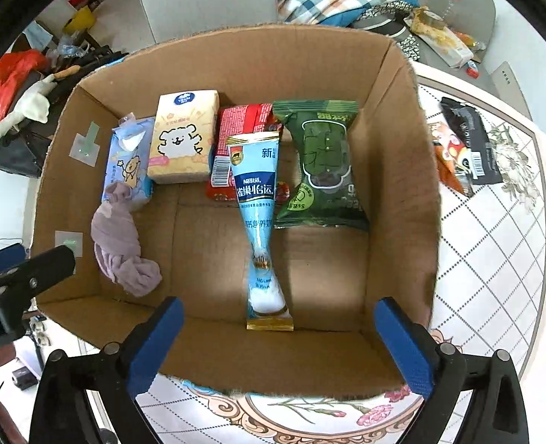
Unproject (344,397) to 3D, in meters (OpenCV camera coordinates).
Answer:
(0.038, 0.092, 0.092)

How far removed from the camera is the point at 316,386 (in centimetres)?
10.4

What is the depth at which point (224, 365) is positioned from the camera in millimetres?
124

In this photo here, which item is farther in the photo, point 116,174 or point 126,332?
point 116,174

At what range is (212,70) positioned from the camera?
0.179 m

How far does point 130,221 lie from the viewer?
0.643 feet

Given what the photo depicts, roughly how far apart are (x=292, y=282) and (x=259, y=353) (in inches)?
3.05

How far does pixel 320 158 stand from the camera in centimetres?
16.8

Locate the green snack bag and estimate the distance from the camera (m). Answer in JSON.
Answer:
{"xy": [324, 169], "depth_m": 0.168}

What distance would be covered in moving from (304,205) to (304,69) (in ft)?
0.413

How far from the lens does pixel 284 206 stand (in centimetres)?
18.2

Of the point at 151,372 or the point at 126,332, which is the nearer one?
the point at 151,372

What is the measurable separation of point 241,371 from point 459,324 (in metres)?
0.262

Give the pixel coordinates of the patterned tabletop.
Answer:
(498,270)

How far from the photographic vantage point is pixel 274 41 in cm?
14.6

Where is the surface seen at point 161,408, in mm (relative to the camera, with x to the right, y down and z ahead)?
(-160, 257, 216)

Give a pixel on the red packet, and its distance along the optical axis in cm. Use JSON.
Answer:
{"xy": [239, 128], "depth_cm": 20.2}

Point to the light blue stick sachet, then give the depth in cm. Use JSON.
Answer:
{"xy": [260, 218], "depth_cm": 17.3}

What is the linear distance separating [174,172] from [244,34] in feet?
0.437

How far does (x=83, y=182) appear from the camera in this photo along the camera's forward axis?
0.667ft

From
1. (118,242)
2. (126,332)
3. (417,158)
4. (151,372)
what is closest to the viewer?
(151,372)
